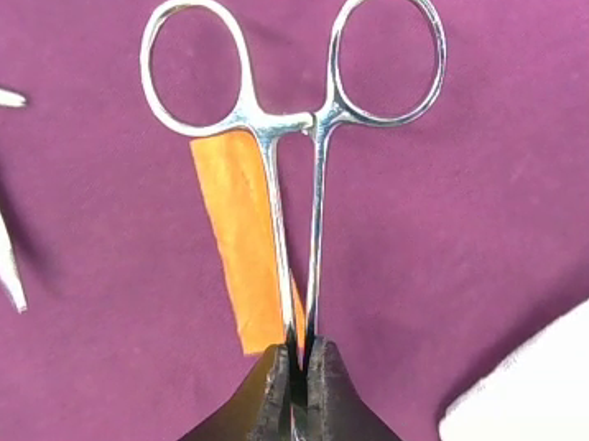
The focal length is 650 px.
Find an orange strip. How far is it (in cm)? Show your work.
Position in the image: (229, 165)
Endpoints: (219, 248), (270, 235)
Apparent size = √((270 - 219)² + (248 - 235)²) = 53 px
True size ≈ 1.4 cm
Depth = focal length · true size / apparent size = 650 · 1.4 / 53 = 17.2 cm
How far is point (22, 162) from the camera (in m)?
0.169
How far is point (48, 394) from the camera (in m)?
0.188
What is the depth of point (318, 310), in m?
0.175
